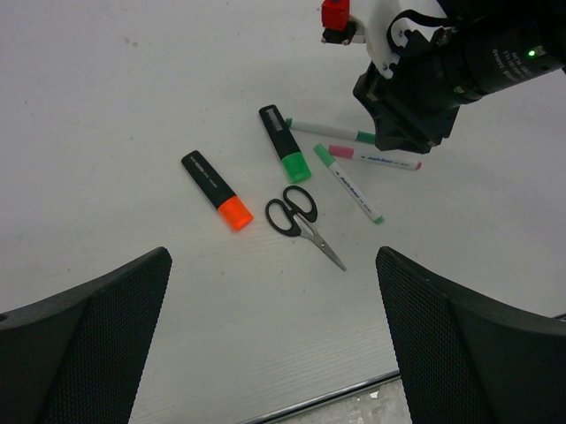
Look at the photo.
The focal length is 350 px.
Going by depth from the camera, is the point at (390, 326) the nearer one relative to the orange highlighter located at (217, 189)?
Yes
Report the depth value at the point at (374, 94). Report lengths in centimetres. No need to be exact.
29 cm
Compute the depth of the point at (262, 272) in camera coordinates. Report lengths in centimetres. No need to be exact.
38 cm
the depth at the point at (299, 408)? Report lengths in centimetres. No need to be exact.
34 cm
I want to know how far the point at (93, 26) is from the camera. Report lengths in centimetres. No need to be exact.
43 cm
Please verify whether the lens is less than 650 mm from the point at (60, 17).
Yes
